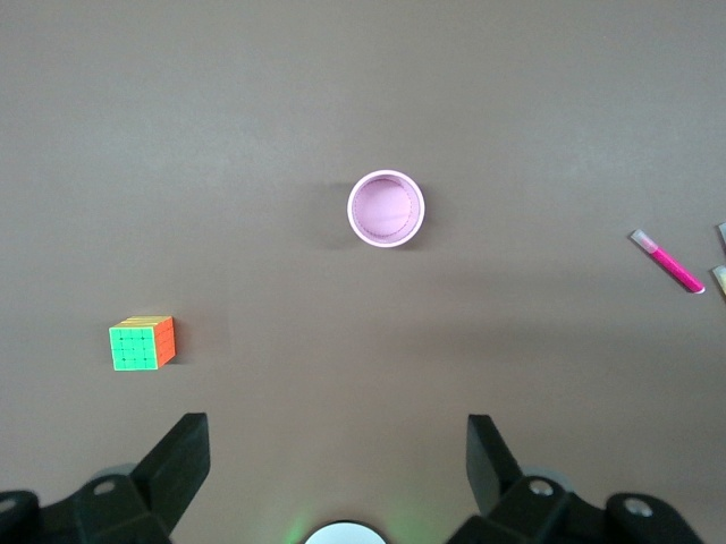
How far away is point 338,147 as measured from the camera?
596 millimetres

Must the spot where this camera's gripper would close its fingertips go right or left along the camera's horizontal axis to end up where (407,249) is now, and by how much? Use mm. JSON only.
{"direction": "right", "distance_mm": 69}

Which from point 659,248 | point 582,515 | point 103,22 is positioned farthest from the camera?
point 659,248

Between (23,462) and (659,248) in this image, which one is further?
(23,462)

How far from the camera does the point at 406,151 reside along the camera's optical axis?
1.959 ft

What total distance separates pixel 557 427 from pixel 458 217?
35.7cm

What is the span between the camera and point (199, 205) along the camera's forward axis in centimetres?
60.9

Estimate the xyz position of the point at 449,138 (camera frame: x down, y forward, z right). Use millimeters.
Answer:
(-187, 595, 113)

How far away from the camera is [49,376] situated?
0.650 m

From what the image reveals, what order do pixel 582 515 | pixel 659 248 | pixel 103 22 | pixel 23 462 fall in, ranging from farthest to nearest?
pixel 23 462, pixel 659 248, pixel 103 22, pixel 582 515

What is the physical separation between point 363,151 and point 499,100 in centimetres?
19.4

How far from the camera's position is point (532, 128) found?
59.3 cm

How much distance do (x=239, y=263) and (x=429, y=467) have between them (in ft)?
1.381

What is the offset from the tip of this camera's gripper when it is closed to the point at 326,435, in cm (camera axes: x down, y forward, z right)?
(17.9, 50.3, -5.0)

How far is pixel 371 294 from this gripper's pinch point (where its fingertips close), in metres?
0.468

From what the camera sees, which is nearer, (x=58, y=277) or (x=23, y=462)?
(x=58, y=277)

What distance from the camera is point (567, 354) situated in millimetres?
646

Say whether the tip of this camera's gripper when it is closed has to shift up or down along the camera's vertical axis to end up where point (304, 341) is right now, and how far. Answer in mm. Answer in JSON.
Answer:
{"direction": "down", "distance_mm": 32}

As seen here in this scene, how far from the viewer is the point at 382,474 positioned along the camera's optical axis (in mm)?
678

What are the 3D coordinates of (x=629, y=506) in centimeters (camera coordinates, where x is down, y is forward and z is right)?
(5.1, 9.6, 5.8)

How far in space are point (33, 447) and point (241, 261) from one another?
0.440m

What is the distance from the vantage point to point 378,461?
0.674 meters

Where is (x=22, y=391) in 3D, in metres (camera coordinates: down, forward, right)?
(0.172, 0.654, -0.516)

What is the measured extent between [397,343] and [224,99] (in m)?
0.414

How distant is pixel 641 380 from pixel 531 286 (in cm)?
22.7

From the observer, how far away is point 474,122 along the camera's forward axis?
59.1 cm

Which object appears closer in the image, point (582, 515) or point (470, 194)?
point (582, 515)
